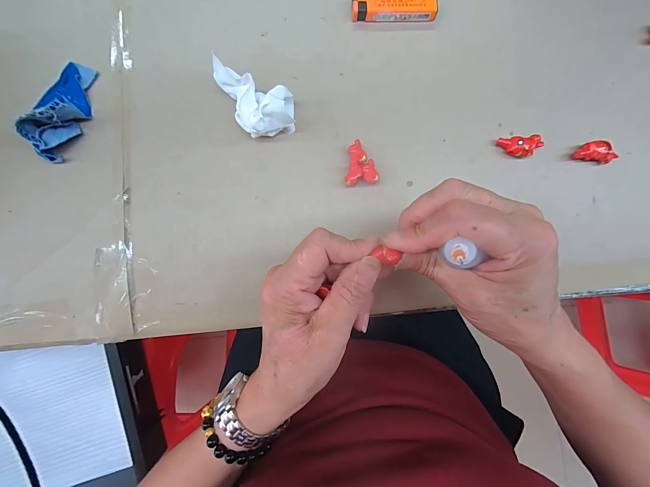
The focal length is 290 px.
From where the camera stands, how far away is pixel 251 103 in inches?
9.36

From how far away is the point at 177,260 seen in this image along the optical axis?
0.257 metres

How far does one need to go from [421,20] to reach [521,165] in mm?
170

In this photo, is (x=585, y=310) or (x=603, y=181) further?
(x=585, y=310)

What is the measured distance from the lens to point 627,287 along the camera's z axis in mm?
273

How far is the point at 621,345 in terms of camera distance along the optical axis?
1.039 m

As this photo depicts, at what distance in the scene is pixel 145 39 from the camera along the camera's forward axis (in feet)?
0.887

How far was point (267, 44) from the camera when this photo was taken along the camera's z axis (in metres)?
0.274

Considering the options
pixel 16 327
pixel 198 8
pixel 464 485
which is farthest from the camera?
pixel 198 8

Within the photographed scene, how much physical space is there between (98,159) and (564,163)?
0.430 m

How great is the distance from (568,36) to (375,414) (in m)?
0.415

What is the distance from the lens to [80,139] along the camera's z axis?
0.265 metres

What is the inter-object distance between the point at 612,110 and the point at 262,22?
346 mm

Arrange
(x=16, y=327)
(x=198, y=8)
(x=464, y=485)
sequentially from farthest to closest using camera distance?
1. (x=198, y=8)
2. (x=16, y=327)
3. (x=464, y=485)

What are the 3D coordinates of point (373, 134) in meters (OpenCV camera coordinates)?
(0.045, -0.102, 0.271)

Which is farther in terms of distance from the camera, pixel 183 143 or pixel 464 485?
pixel 183 143

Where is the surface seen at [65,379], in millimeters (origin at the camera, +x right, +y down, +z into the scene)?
(-421, 220, 468)

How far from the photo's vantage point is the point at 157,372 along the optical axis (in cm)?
53.4

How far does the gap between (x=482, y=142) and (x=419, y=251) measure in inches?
6.80

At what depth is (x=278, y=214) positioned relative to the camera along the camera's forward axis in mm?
260

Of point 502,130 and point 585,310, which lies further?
point 585,310

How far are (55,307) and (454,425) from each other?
35.5 centimetres

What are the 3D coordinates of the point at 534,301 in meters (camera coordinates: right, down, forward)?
(0.114, 0.031, 0.157)
